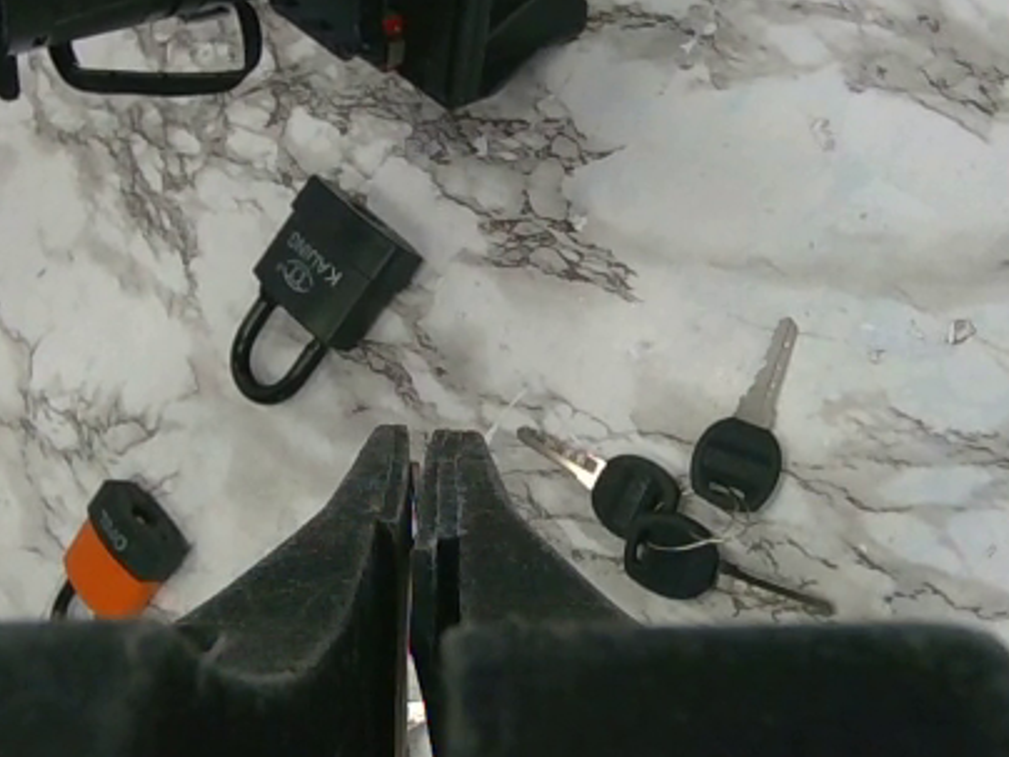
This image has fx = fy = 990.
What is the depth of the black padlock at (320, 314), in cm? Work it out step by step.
True size: about 5.0 cm
Opposite edges: (257, 268), (358, 342)
Size in the image = sqrt((358 - 257)^2 + (342 - 268)^2) = 125 px
Distance from the camera = focal length * true size / size in the image = 990 * 5.0 / 125 = 39.6 cm
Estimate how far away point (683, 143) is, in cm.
34.7
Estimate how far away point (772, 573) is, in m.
0.30
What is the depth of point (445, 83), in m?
0.32
